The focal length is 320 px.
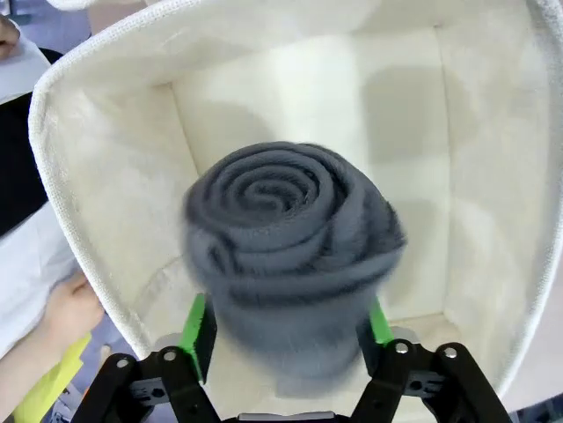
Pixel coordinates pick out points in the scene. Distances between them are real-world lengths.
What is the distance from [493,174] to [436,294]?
15.6 centimetres

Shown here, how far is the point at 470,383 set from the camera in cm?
7.8

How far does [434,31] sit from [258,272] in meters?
0.20

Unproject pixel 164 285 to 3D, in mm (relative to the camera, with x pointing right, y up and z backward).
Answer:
(-77, -46, -199)

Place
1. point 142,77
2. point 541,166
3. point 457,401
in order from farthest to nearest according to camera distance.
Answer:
point 142,77 → point 541,166 → point 457,401

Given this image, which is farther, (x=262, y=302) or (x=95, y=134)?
(x=95, y=134)

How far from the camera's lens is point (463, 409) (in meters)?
0.07

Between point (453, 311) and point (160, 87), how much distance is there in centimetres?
30.8

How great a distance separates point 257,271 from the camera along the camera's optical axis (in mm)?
110

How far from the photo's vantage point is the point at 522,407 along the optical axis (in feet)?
1.22

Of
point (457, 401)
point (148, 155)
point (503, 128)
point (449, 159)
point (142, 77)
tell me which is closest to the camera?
point (457, 401)

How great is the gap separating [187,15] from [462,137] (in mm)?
185

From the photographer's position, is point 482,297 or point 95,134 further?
point 482,297

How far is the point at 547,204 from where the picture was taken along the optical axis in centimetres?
10.1

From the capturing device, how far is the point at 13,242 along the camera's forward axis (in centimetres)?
26.0

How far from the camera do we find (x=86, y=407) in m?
0.07

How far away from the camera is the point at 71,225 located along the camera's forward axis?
0.13 metres

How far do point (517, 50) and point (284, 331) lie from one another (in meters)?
0.16

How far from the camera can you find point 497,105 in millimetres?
134

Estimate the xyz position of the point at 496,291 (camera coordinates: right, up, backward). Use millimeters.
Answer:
(137, -47, -165)

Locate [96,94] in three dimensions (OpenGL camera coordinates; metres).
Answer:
(-0.095, 0.063, -0.137)

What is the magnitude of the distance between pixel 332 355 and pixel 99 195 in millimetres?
140
